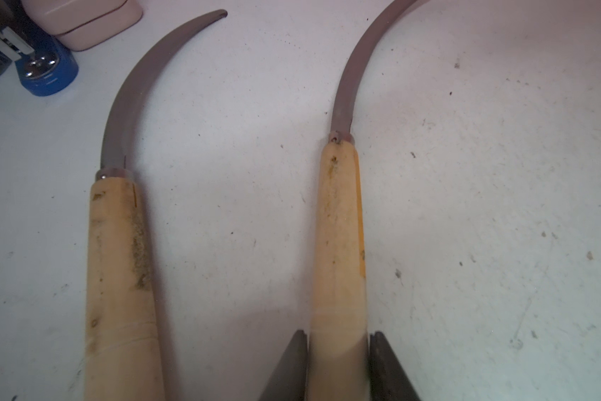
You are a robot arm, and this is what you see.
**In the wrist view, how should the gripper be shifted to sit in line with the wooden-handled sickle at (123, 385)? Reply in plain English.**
Translate 8.0 cm to the left and 0.7 cm down.

